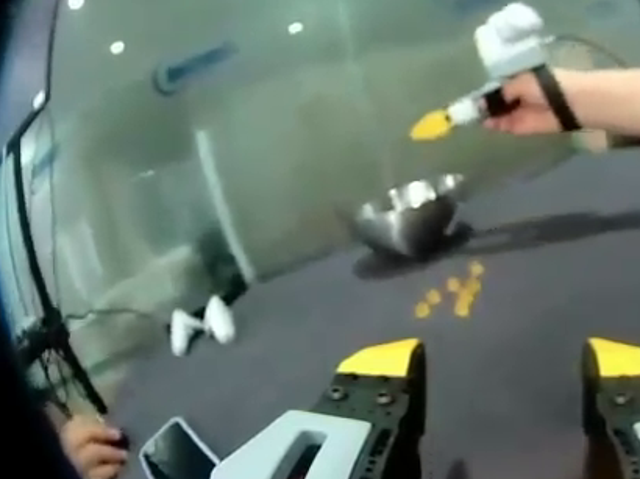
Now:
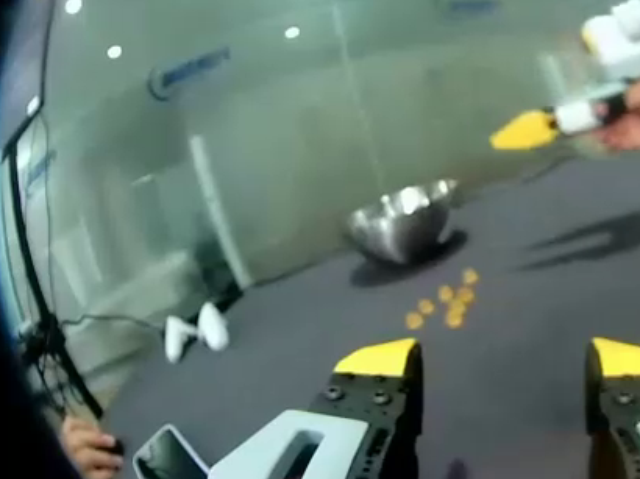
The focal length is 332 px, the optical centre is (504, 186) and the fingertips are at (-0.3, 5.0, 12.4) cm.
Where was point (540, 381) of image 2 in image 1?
[540, 377]
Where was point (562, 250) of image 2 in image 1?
[564, 244]
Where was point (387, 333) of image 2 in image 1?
[394, 324]
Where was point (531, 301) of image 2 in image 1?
[536, 294]
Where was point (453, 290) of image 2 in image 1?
[460, 281]
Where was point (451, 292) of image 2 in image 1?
[459, 283]
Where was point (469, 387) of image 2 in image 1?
[476, 377]
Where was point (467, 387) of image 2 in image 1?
[474, 377]
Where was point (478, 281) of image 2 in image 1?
[484, 273]
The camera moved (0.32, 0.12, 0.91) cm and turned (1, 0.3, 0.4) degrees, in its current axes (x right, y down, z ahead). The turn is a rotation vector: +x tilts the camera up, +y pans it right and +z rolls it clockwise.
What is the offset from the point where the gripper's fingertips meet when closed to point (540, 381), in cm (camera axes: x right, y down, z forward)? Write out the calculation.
Match in image 1: (540, 377)
Lens distortion: too large to triangulate
Estimated depth ≈ 18.3 cm
Right of the camera ≈ 2.3 cm
Down from the camera ≈ 12.3 cm
From the fingertips = (right, down, depth) - fingertips = (2.3, 12.3, 18.3) - (-0.3, 5.0, 12.4) = (2.6, 7.3, 5.9) cm
Between the fingers? no
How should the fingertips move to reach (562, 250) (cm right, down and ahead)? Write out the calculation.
Match in image 1: (564, 244)
Lens distortion: small
Corrected for the turn = (564, 244) rotated by (-1, -0.3, -0.4) degrees = (563, 250)
Shift in x = 563 - 562 = 1 px, too small to triangulate
Estimated depth ≈ 36.7 cm
Right of the camera ≈ 6.6 cm
Down from the camera ≈ 7.2 cm
From the fingertips = (right, down, depth) - fingertips = (6.6, 7.2, 36.7) - (-0.3, 5.0, 12.4) = (6.9, 2.2, 24.3) cm
Between the fingers? no
